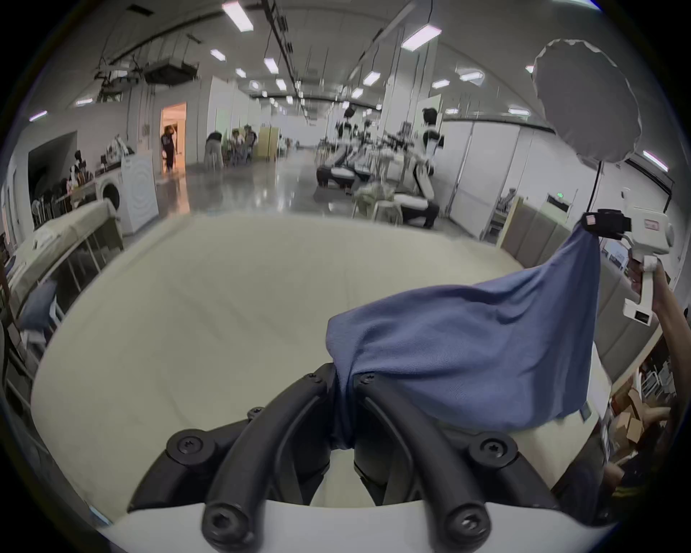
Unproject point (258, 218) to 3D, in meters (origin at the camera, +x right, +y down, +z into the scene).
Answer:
(-0.383, -0.259, 0.828)

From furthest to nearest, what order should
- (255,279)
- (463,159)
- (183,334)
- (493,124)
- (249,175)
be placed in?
1. (249,175)
2. (463,159)
3. (493,124)
4. (255,279)
5. (183,334)

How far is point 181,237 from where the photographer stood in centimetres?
61.3

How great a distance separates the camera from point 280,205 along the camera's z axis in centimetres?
251.9

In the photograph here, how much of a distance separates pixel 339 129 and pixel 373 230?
10.407 ft

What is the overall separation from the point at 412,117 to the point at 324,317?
6.27 m

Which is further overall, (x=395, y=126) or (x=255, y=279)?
(x=395, y=126)

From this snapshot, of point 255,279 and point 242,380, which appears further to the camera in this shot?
point 255,279

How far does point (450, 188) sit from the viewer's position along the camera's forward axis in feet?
10.35

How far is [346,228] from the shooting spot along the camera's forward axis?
872 millimetres

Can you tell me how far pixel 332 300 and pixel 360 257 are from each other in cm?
24.2

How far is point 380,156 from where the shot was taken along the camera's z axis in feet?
11.44

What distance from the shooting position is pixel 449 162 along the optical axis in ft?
10.11

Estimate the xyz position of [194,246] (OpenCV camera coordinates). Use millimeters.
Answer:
(-525, -108, 578)

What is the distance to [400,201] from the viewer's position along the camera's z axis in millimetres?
2376

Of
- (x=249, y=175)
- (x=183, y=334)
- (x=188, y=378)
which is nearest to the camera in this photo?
(x=188, y=378)

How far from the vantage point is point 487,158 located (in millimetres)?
2190

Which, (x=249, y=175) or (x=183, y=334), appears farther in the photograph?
(x=249, y=175)

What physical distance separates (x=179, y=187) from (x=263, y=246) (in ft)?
14.62

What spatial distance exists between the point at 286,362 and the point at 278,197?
3.01 meters

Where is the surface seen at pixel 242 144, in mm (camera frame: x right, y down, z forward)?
(-3320, -4280, 5113)

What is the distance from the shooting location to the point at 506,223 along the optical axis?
1.07 m

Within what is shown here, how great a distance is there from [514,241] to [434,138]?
164.3 cm
